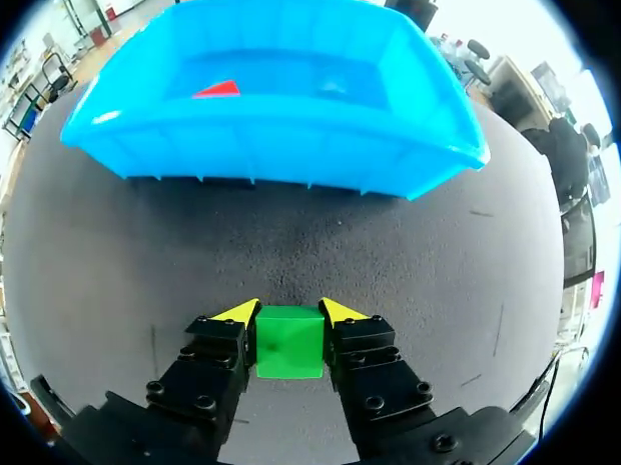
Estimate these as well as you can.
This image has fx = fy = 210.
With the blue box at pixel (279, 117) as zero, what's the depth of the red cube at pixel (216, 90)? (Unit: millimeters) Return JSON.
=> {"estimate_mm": 37}
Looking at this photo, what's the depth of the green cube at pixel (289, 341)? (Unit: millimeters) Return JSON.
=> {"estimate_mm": 87}
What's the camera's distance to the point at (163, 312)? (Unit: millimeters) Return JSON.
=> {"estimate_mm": 105}
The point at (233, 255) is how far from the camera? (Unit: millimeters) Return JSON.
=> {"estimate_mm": 118}
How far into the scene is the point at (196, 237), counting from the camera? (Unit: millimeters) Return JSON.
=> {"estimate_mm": 117}
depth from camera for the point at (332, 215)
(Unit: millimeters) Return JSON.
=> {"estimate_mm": 129}
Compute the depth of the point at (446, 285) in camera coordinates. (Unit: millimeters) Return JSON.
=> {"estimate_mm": 131}
